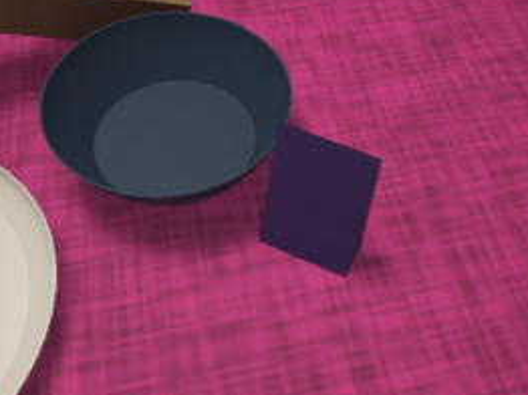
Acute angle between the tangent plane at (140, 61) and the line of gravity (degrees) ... 30
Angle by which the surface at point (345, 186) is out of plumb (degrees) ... 17
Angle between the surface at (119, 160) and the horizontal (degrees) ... 0
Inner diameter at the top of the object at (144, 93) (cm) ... 14
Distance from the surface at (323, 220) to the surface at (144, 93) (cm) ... 16
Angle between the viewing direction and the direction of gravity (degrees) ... 34
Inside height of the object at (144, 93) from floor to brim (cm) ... 4
